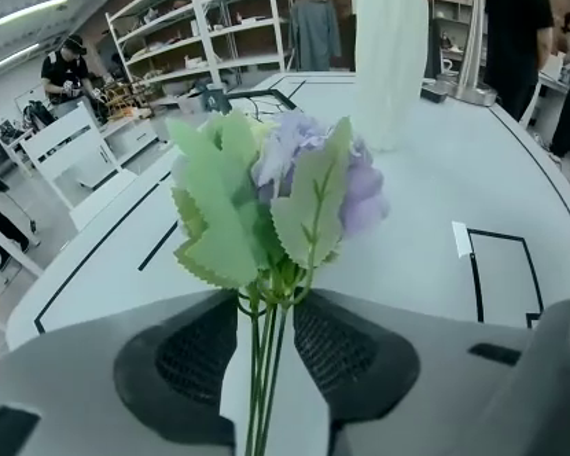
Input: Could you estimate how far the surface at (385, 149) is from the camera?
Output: ~217 mm
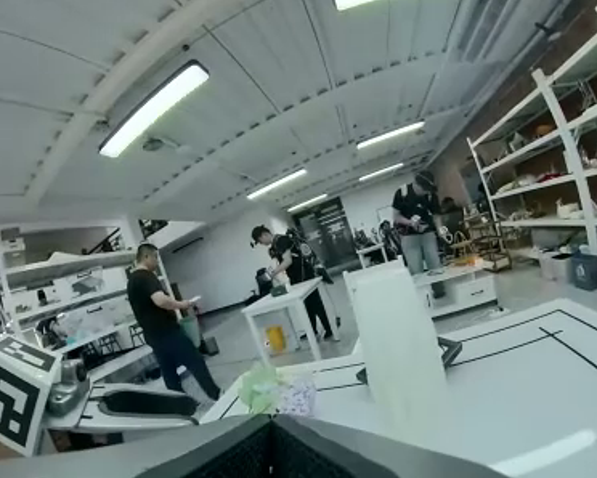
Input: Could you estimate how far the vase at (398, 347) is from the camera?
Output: ~182 mm
